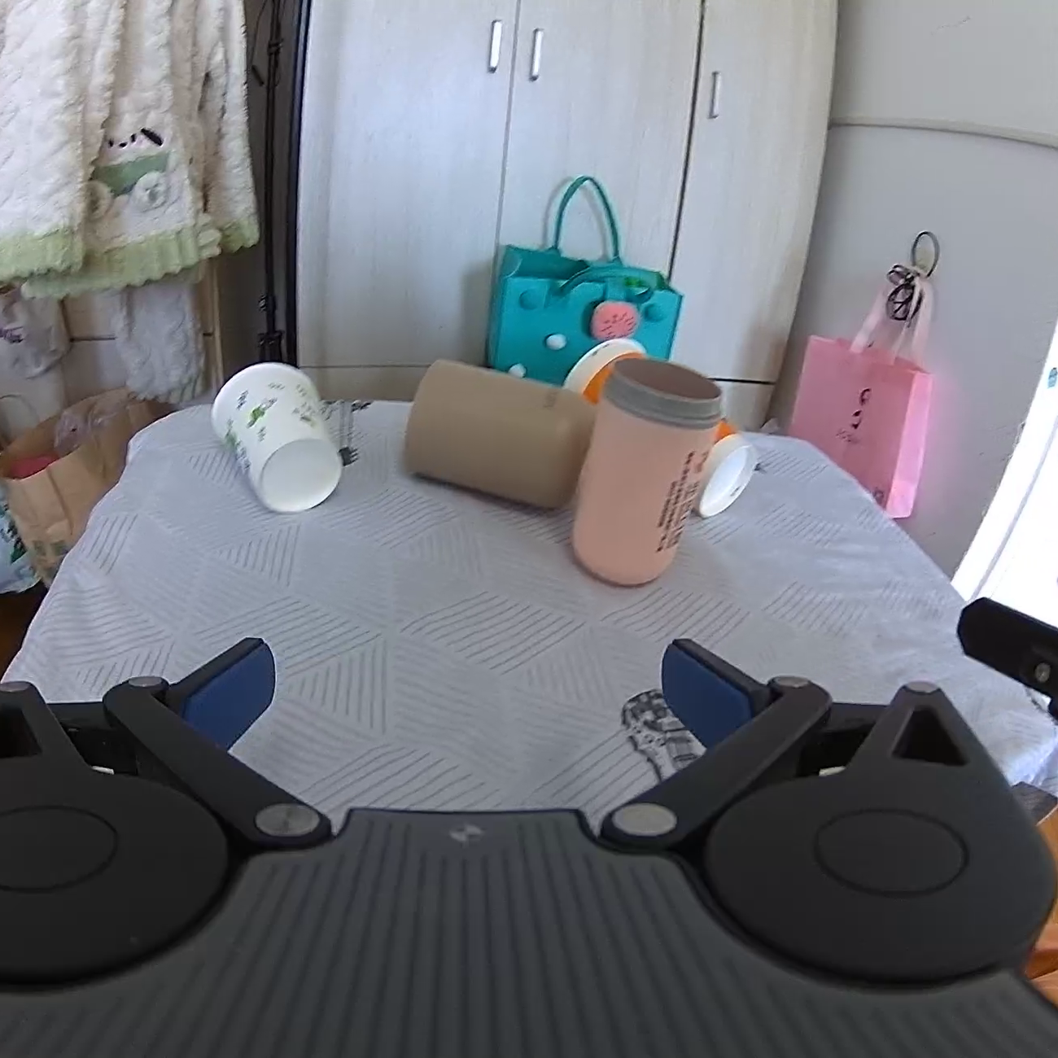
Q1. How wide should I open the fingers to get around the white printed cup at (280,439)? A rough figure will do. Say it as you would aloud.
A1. six centimetres

